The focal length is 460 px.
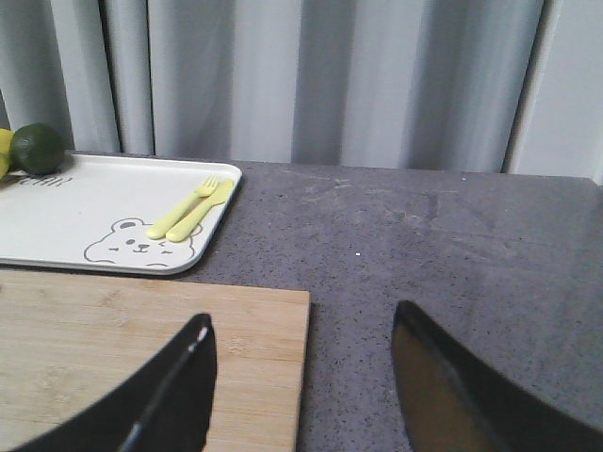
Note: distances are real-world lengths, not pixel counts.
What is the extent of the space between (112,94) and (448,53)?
1.659 feet

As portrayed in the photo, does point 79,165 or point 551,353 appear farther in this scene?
point 79,165

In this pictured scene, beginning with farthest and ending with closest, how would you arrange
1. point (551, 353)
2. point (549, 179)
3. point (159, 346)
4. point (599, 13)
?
point (549, 179)
point (599, 13)
point (551, 353)
point (159, 346)

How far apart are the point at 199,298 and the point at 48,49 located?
0.54 m

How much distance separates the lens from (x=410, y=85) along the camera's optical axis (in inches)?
26.60

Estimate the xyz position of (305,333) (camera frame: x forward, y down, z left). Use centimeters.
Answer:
(37.2, 9.5, -0.6)

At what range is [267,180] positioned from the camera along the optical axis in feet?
2.20

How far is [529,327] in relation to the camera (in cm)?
40.9

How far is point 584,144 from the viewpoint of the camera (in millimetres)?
673

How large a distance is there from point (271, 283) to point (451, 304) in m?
0.17

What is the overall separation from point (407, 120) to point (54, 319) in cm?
53.5

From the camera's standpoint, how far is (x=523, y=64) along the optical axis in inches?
25.57

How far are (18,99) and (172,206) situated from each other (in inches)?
13.87

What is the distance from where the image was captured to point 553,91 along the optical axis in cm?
64.3

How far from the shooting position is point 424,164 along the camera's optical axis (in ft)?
2.42

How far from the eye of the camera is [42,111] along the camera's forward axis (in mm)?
754

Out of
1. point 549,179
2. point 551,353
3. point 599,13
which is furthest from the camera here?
point 549,179

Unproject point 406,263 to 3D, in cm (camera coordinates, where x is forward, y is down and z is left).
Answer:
(49.3, 5.1, -11.5)

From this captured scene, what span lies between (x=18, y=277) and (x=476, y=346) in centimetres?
40.9

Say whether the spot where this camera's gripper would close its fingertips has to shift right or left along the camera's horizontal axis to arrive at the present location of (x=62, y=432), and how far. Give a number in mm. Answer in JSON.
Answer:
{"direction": "left", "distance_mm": 37}

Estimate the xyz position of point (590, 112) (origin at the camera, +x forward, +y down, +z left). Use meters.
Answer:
(0.650, -0.143, -0.405)

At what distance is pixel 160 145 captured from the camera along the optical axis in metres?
0.75

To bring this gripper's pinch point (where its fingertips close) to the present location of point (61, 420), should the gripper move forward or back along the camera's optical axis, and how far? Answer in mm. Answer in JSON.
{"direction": "forward", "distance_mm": 183}

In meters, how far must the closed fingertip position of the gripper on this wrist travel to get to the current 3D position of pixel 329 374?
0.26

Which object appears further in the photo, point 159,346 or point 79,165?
point 79,165

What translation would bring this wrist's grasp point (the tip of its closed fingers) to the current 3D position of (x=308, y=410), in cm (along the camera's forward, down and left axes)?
(21.0, 10.4, -0.4)

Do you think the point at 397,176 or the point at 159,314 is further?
the point at 397,176
